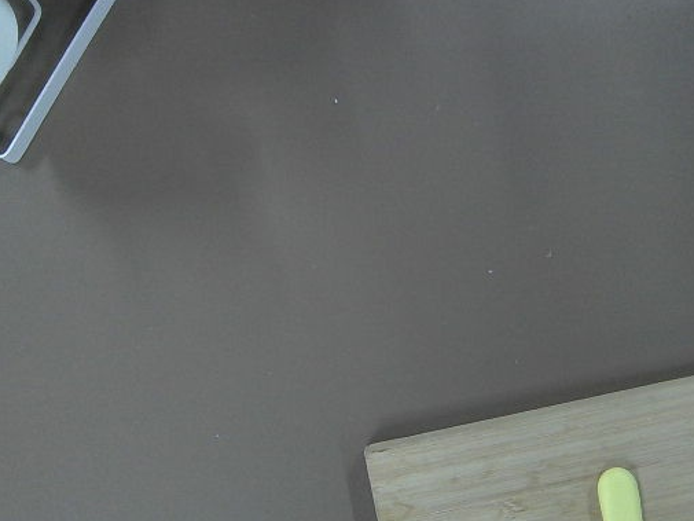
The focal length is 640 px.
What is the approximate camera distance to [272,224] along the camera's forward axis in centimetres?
37.6

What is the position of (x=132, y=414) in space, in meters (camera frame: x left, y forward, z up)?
(0.122, 0.365, -0.088)

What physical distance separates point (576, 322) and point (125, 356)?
0.859ft

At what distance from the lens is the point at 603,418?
1.155 feet

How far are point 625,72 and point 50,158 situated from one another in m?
0.347

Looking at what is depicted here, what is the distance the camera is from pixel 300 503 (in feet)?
1.184

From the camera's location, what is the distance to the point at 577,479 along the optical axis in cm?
34.9

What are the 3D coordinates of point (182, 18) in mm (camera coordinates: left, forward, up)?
(99, 387, 145)

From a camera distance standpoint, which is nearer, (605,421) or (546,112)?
(605,421)

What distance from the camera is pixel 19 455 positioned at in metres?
0.362

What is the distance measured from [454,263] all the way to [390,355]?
65 mm

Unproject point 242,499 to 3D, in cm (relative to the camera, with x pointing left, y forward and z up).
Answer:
(5.9, 36.1, -13.6)

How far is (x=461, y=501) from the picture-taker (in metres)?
0.348

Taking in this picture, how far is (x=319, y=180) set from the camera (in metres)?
0.378

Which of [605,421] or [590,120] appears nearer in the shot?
[605,421]

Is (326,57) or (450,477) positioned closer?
(450,477)

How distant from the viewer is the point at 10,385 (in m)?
0.365

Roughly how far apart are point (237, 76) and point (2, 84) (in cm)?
13.5

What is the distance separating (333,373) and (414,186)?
0.392 feet

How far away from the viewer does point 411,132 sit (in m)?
0.382

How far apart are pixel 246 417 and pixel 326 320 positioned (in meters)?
0.071
